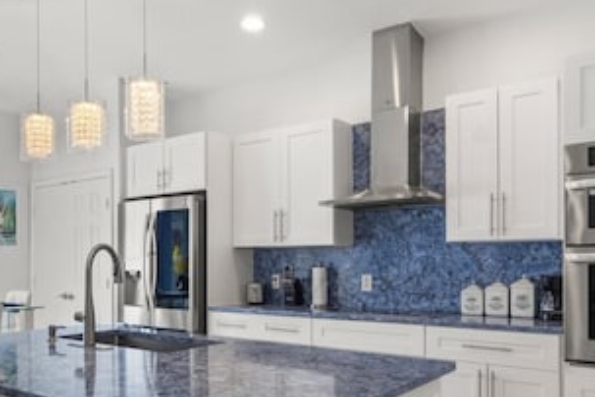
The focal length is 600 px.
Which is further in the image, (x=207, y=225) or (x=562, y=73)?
(x=207, y=225)

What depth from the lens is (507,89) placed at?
11.9ft

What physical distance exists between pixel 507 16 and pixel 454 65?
0.39 metres

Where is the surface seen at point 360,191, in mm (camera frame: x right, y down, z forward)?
(415, -31, 4343)

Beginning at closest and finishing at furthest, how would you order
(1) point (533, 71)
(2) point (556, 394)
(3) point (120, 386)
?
1. (3) point (120, 386)
2. (2) point (556, 394)
3. (1) point (533, 71)

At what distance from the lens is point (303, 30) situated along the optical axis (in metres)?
4.08

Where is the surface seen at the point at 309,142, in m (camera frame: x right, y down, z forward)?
(0.06, -0.37, 4.28)

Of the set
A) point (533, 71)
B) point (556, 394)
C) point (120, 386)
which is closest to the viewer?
point (120, 386)

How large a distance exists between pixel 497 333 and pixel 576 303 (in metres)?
0.40

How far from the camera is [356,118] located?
450 cm

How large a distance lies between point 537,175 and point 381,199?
86cm

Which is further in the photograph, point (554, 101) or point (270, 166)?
point (270, 166)

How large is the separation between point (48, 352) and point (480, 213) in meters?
2.59

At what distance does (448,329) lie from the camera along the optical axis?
3.40 metres

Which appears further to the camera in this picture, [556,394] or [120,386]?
[556,394]

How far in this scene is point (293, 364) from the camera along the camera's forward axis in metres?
1.87

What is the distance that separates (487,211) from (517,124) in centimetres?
49

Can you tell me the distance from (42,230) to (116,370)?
14.6 feet

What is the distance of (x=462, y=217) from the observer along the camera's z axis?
372 centimetres

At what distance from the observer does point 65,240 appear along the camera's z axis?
17.8ft

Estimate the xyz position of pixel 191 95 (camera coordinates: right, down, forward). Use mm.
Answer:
(-968, -904, 5380)

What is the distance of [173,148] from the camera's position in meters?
4.63

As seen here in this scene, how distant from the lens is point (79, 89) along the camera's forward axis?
5.14 m
